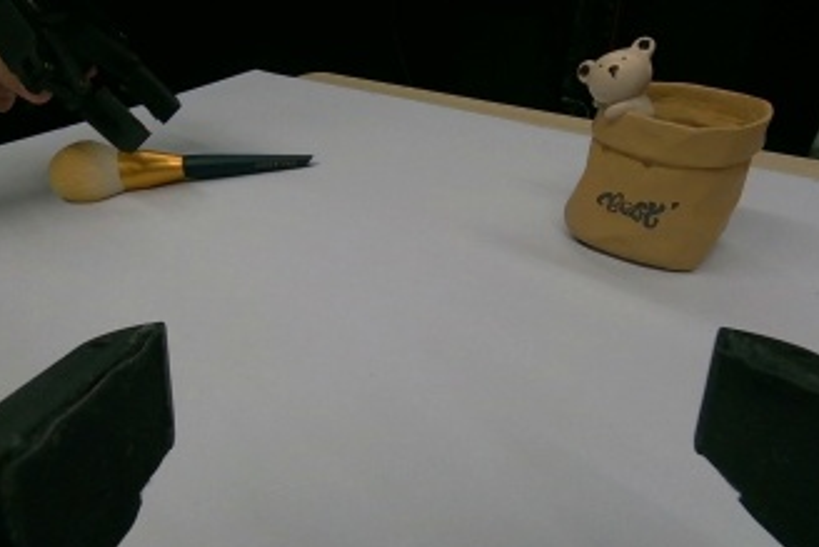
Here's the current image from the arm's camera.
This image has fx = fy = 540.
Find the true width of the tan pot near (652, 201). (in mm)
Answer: approximately 74 millimetres
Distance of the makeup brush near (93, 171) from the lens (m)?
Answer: approximately 0.390 metres
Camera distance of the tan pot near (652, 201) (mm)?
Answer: approximately 265 millimetres
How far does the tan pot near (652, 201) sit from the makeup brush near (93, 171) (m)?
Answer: approximately 0.365 metres
